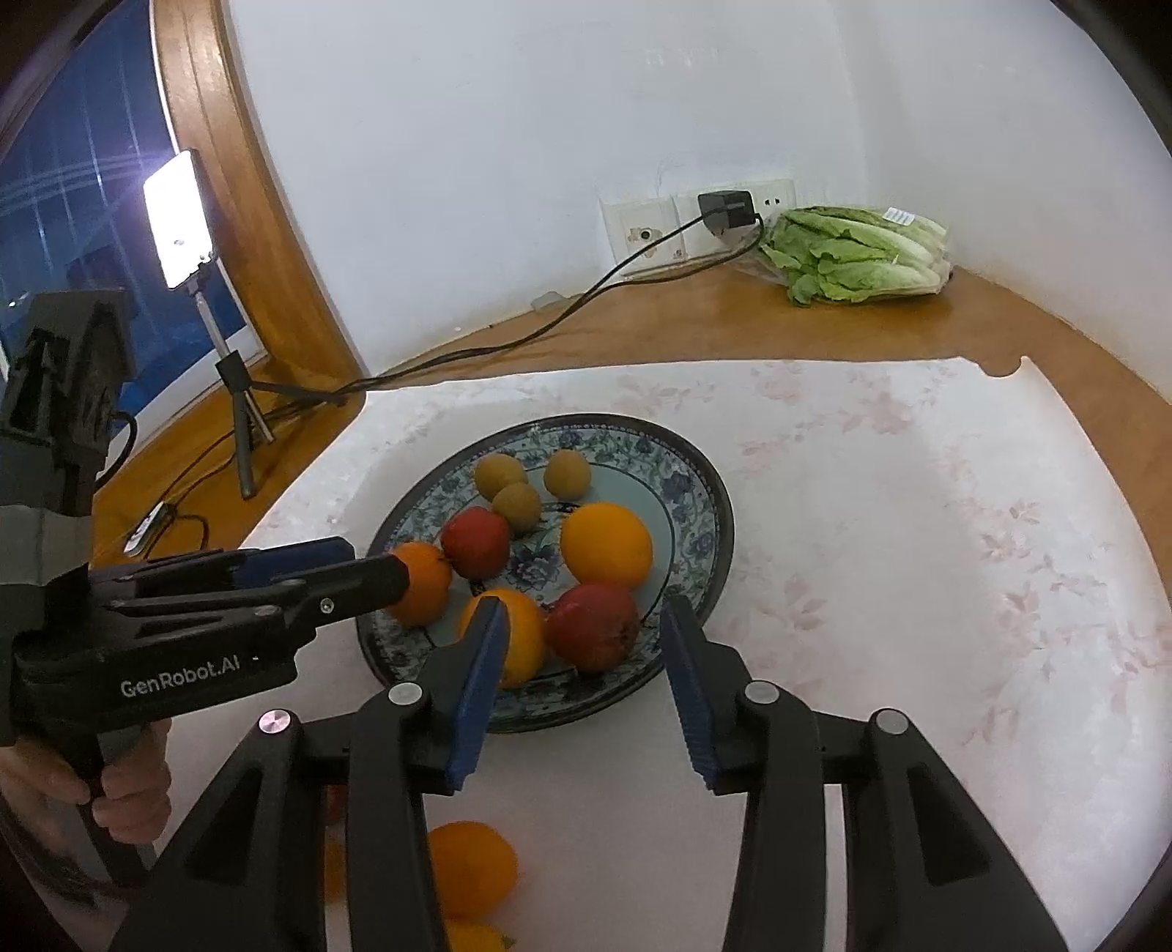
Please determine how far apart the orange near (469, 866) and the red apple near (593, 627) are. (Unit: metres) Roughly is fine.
Estimated: 0.09 m.

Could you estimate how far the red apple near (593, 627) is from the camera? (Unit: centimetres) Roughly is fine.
It's roughly 14 cm from the lens.

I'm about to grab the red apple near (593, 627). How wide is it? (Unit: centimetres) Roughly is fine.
roughly 3 cm

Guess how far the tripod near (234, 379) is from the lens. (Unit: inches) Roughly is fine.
About 15 in.

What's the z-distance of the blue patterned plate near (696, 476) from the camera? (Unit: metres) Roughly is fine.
I'd say 0.20 m.

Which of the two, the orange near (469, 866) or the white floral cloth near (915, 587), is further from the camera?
Probably the white floral cloth.

